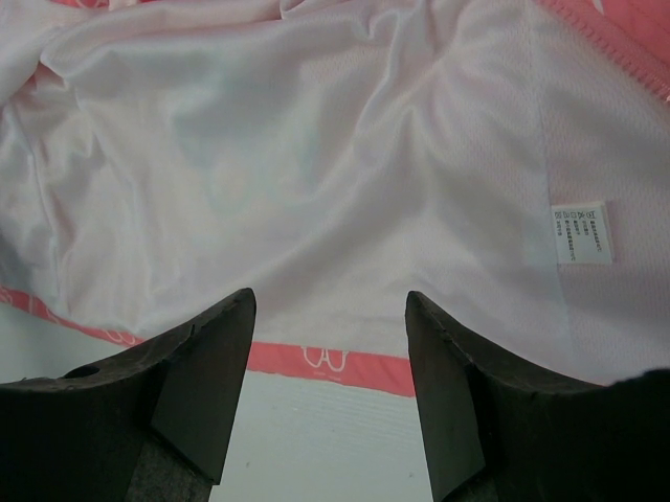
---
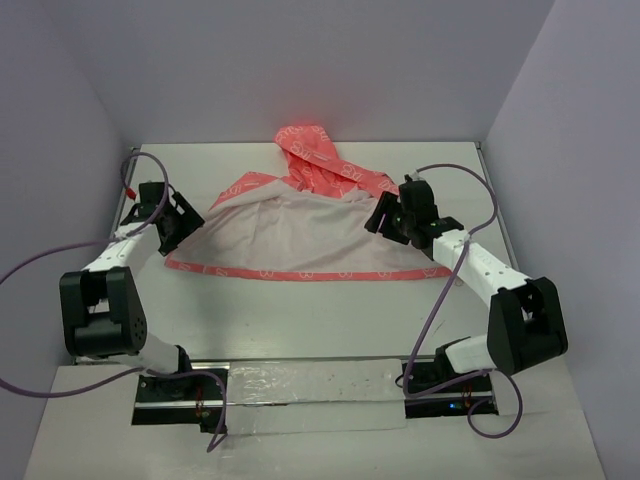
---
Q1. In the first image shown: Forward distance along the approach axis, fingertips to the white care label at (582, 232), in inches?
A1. 1.4 inches

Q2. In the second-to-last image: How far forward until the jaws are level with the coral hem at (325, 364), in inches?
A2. 1.5 inches

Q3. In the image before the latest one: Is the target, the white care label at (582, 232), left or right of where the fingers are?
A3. Right

